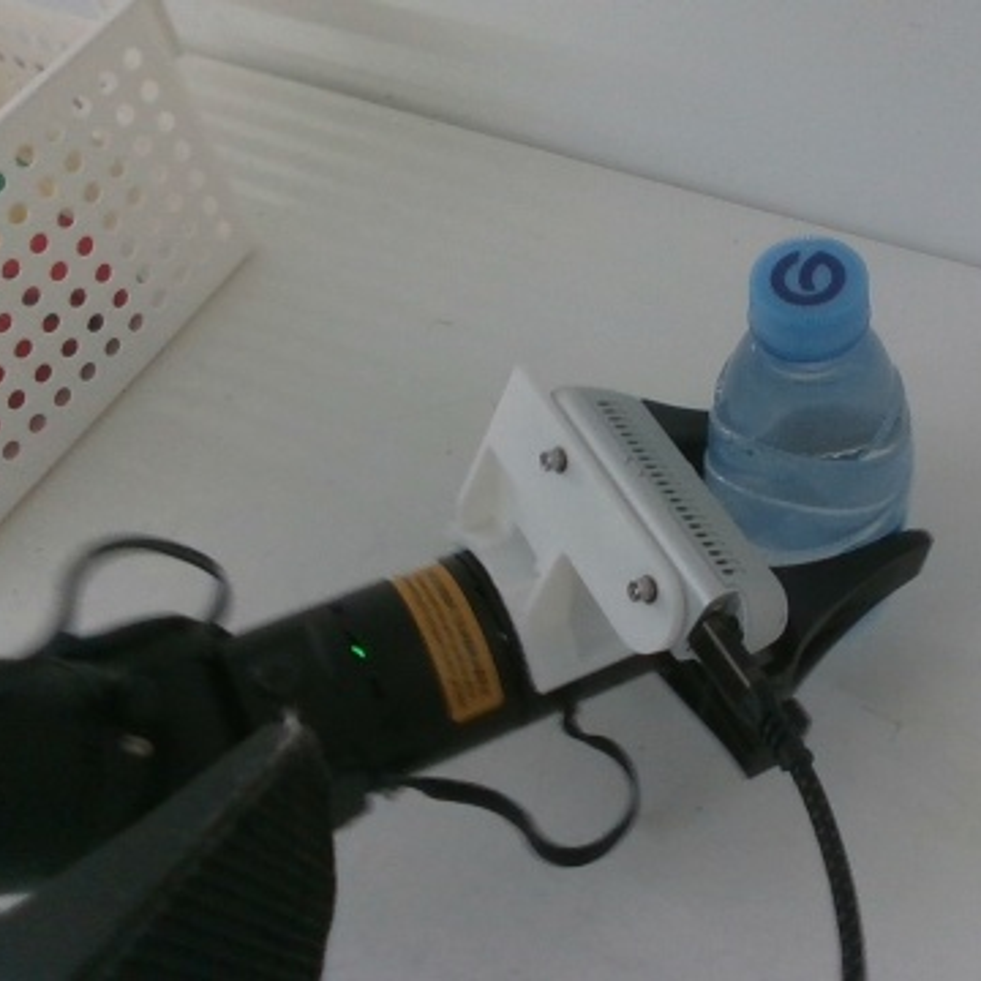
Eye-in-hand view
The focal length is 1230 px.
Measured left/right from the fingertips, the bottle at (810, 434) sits 4.2 cm to the right.
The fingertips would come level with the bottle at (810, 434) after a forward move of 22.8 cm.
